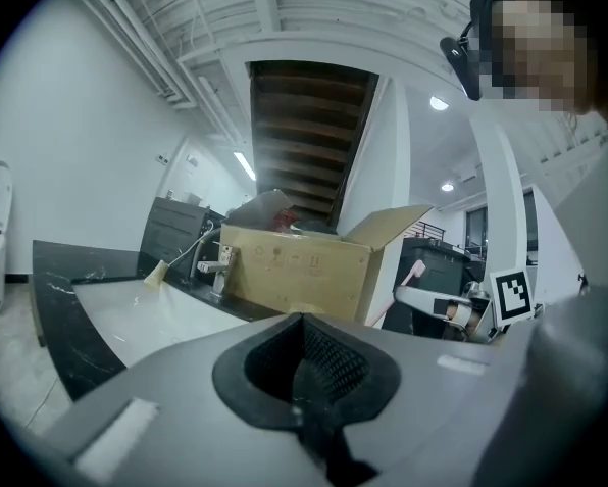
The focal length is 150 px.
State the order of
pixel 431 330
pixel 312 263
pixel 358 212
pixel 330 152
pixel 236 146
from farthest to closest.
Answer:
pixel 236 146 → pixel 330 152 → pixel 358 212 → pixel 312 263 → pixel 431 330

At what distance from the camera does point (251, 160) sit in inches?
105.42

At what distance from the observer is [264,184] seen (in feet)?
6.798

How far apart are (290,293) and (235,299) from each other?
7.25 inches

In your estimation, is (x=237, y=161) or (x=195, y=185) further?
(x=237, y=161)

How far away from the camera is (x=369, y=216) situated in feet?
2.956

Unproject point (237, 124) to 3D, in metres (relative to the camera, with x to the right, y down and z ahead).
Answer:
(-1.033, -1.873, 1.925)

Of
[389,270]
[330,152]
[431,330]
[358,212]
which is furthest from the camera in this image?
[330,152]

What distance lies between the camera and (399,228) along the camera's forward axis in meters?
0.456

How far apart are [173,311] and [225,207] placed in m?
3.577

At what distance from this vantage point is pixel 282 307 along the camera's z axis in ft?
1.583

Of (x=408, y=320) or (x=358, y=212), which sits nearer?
(x=408, y=320)

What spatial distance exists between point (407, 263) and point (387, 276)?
27.8cm

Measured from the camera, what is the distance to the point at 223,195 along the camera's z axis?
322.4 centimetres

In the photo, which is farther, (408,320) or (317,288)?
(408,320)

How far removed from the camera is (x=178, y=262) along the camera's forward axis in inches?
27.81

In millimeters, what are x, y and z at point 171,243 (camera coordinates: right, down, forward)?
(-756, 1, 718)

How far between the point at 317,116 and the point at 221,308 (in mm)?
1885

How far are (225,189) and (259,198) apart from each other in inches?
133.88

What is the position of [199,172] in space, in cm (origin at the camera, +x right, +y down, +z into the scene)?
(-186.9, -128.7, 228.5)

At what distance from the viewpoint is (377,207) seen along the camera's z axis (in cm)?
90.8

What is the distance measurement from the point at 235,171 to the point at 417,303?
12.961 ft

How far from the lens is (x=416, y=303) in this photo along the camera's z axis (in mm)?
173
